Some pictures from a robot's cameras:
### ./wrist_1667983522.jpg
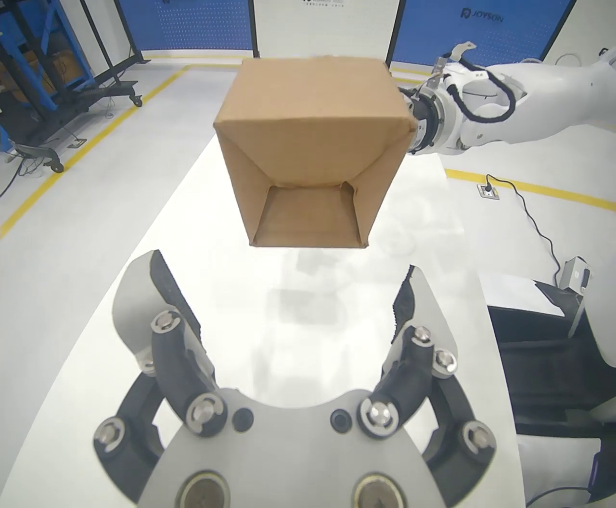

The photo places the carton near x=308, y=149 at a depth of 3.8 inches.
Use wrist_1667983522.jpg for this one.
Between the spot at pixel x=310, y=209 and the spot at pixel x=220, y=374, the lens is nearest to the spot at pixel x=310, y=209.
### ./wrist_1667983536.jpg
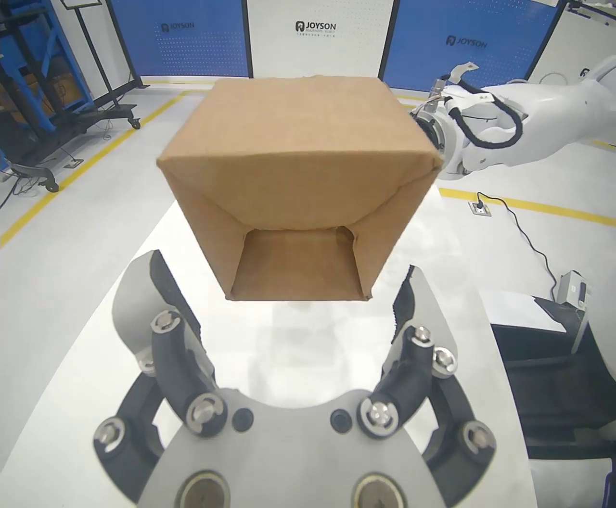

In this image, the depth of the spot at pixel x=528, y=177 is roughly 66.8 inches.
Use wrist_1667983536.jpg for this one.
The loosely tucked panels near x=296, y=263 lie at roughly 4.5 inches from the camera.
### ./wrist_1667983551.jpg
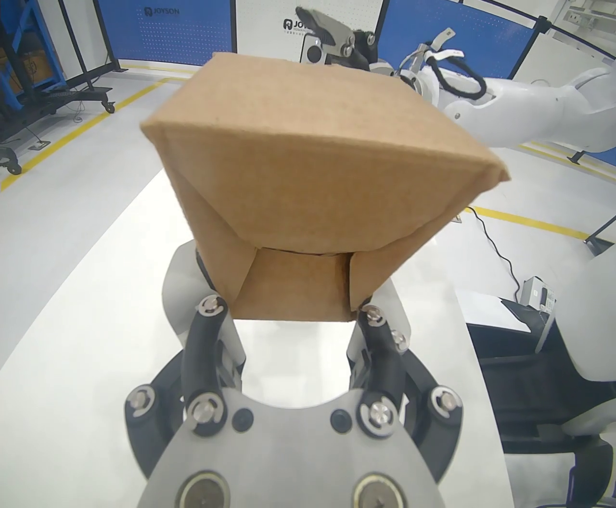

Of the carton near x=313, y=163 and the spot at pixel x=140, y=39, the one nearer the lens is the carton near x=313, y=163.
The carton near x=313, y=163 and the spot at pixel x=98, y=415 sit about 12.6 inches from each other.
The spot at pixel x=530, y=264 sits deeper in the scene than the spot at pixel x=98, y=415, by 44.8 inches.
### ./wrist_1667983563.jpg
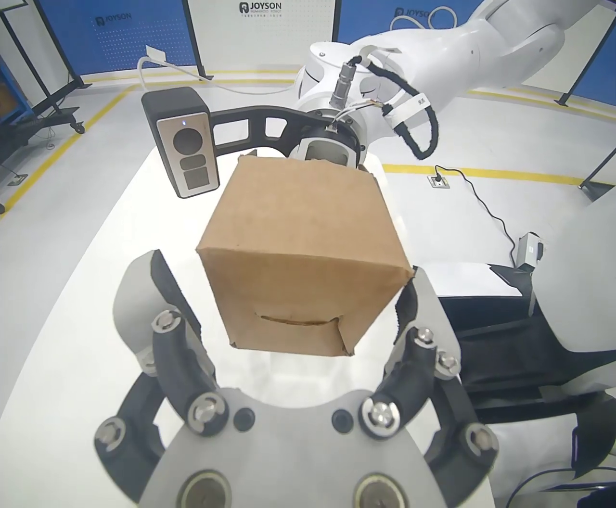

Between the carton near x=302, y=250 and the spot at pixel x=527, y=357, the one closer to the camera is the carton near x=302, y=250.
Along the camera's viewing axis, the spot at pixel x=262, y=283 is 4.0 inches out.
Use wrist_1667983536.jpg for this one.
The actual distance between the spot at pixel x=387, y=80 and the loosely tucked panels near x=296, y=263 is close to 125.6 inches.
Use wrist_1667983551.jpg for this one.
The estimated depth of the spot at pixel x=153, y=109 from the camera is 78.9 inches.
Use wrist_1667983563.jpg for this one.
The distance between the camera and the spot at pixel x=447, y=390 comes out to 2.9 inches.
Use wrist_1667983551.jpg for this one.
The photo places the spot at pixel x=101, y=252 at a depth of 13.2 inches.
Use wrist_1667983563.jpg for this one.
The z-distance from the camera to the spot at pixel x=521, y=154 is 68.7 inches.
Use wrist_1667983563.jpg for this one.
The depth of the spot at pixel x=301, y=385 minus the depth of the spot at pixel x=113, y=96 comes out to -79.2 inches.
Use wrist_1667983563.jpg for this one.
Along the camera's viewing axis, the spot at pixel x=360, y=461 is 2.0 inches out.
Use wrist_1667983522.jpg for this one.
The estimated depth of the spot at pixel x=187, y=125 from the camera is 70.2 inches.
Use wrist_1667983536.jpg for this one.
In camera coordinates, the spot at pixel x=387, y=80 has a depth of 95.3 inches.
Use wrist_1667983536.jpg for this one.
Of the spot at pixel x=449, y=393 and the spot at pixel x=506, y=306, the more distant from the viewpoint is the spot at pixel x=506, y=306.
